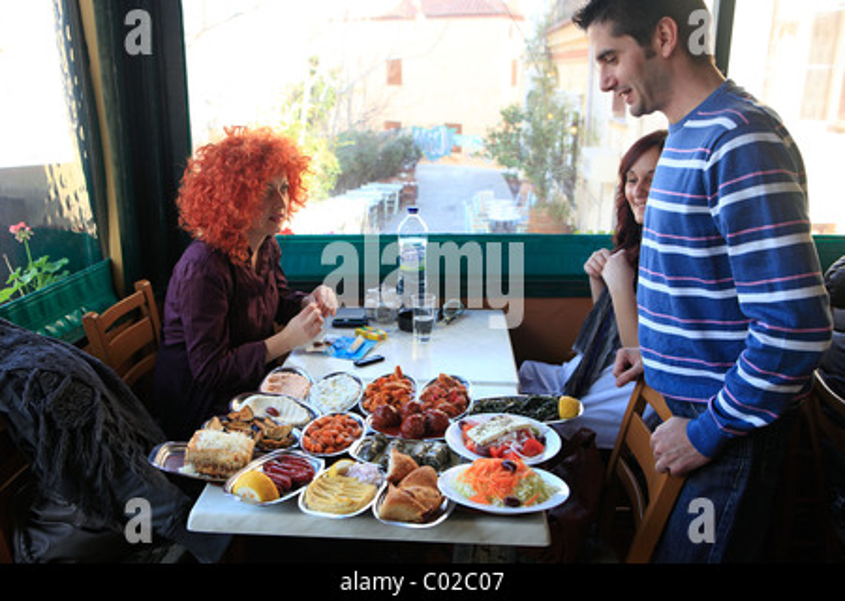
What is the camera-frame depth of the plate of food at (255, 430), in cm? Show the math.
Opposite edges: (218, 416), (293, 446)
Physical size across the view ≈ 18.9 cm
Size in pixels = √((293 - 218)² + (446 - 416)²) = 81 px
Focal length ≈ 640 px
Distance from the camera = focal length × physical size / size in pixels = 640 × 18.9 / 81 = 149.3 cm
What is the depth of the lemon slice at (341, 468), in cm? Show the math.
Opposite edges: (327, 468), (351, 468)
Physical size across the view ≈ 5.1 cm
Size in pixels = 351 - 327 = 24 px
Distance from the camera = focal length × physical size / size in pixels = 640 × 5.1 / 24 = 136.0 cm
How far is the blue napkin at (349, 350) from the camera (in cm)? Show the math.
Opposite edges: (331, 343), (372, 348)
Physical size across the view ≈ 14.2 cm
Size in pixels = √((372 - 331)² + (348 - 343)²) = 41 px
Distance from the camera = focal length × physical size / size in pixels = 640 × 14.2 / 41 = 221.7 cm
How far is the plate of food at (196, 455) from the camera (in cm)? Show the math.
Opposite edges: (155, 448), (252, 460)
Physical size across the view ≈ 20.8 cm
Size in pixels = √((252 - 155)² + (460 - 448)²) = 98 px
Distance from the camera = focal length × physical size / size in pixels = 640 × 20.8 / 98 = 135.8 cm
